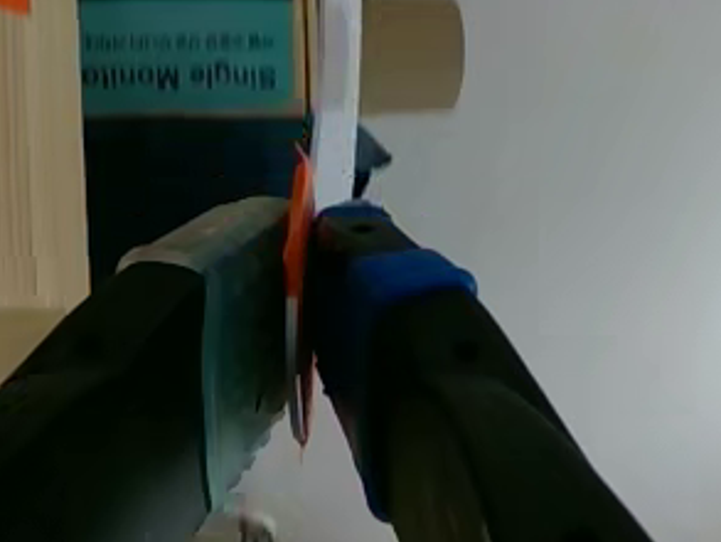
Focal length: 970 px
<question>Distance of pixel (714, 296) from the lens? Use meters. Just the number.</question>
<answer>1.56</answer>
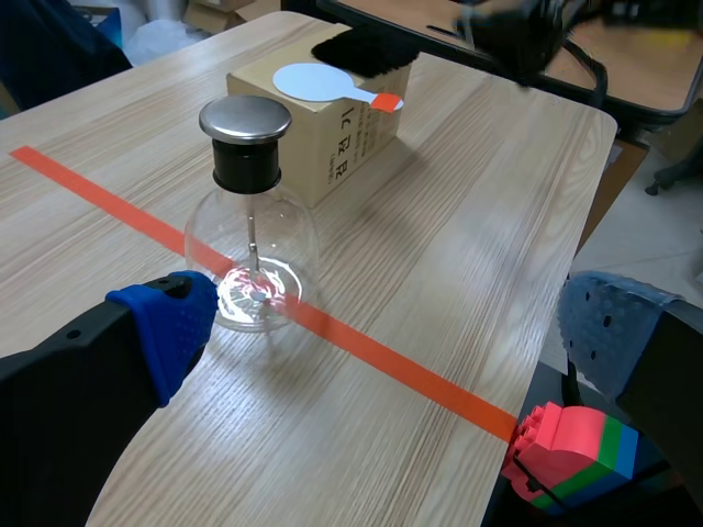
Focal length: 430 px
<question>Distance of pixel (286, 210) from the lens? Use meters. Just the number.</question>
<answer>0.28</answer>
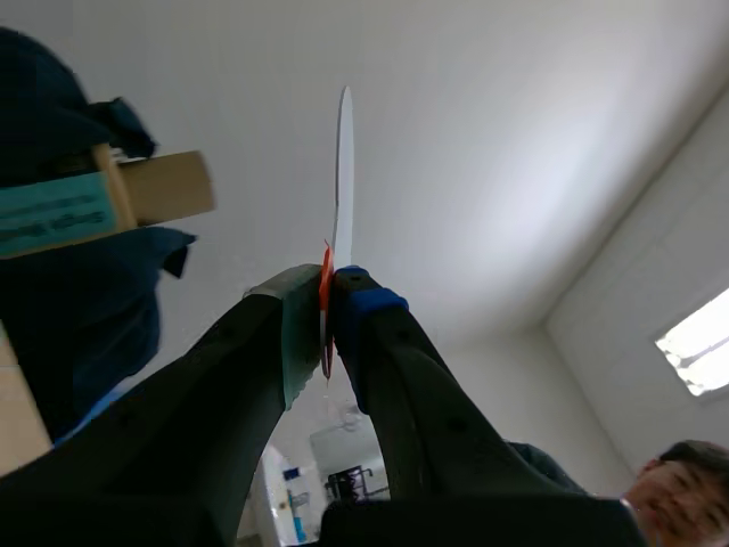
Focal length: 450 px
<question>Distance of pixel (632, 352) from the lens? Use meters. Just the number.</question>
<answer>2.05</answer>
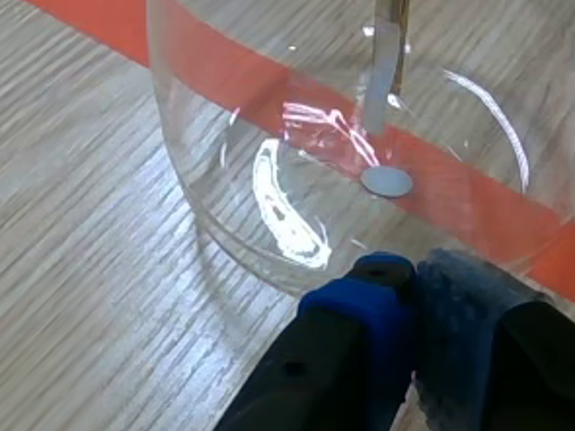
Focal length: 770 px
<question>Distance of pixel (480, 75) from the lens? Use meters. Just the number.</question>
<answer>0.20</answer>
